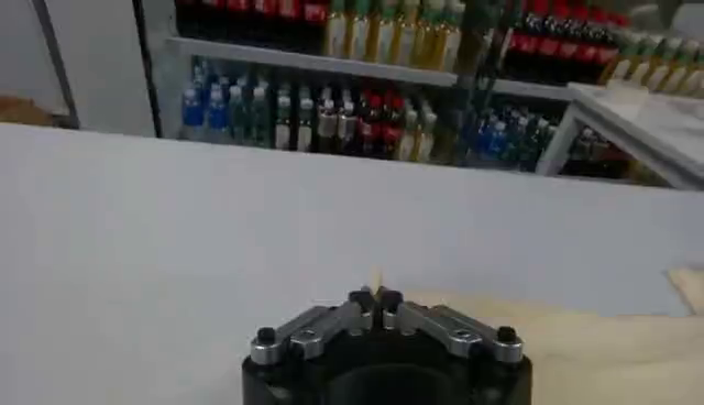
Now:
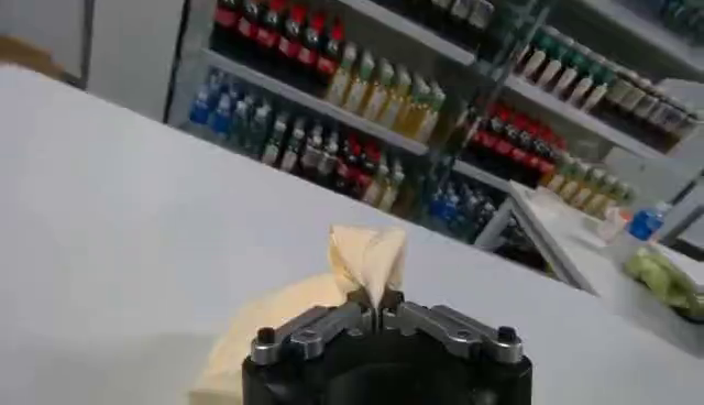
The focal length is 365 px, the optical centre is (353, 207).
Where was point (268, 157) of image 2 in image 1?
[281, 141]
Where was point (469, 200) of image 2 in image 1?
[518, 123]
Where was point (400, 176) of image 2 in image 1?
[433, 117]
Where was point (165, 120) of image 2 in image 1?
[157, 133]
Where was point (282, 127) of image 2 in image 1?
[286, 101]
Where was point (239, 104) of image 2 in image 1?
[232, 89]
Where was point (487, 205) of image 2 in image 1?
[541, 121]
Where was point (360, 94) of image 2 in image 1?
[363, 34]
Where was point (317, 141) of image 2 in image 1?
[329, 105]
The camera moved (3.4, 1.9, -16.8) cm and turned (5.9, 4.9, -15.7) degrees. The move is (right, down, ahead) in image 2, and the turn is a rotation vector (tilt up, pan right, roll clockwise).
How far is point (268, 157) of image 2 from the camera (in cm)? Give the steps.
Same point in image 1: (281, 141)
Lens distortion: small
With the camera's turn undone = (281, 141) rotated by (-5.9, -4.9, 15.7) degrees = (265, 157)
Parallax in x = 265 - 268 = -3 px, too small to triangulate
Estimated depth ≈ 139.1 cm
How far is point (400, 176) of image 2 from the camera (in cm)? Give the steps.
Same point in image 1: (433, 117)
Lens distortion: small
With the camera's turn undone = (433, 117) rotated by (-5.9, -4.9, 15.7) degrees = (416, 177)
Parallax in x = 416 - 400 = 16 px
Pixels from centre = 416 - 353 = 63 px
Depth = (focal length · move right - pixels from centre · move ahead) / parallax = (365 · 3.4 - 63 · (-16.8)) / 16 = (1241 - (-1058.4)) / 16 = 2299.4 / 16 = 143.7 cm
